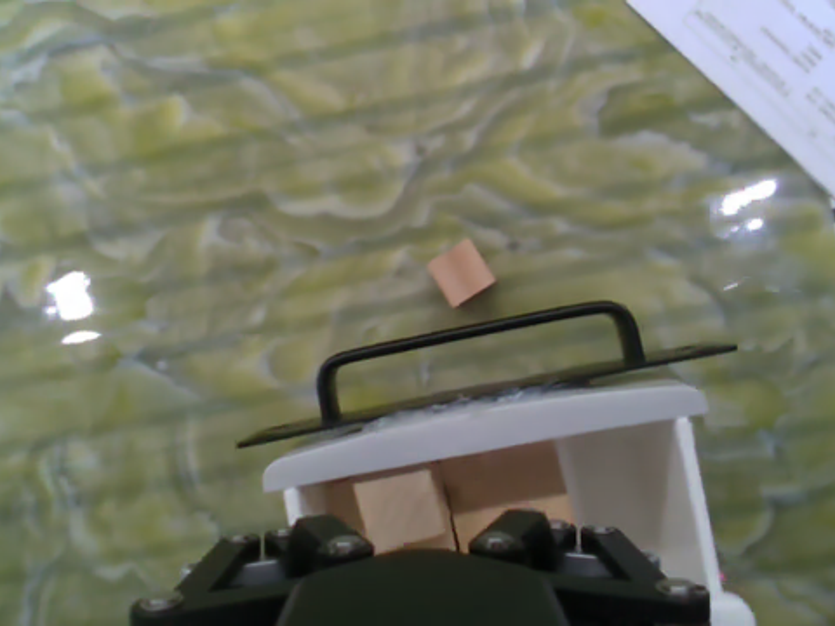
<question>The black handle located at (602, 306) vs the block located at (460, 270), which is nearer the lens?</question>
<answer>The black handle is nearer the lens.</answer>
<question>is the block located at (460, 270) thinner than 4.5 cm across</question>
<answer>yep</answer>
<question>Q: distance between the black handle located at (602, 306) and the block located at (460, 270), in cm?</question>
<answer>Straight line: 14.3 cm.</answer>
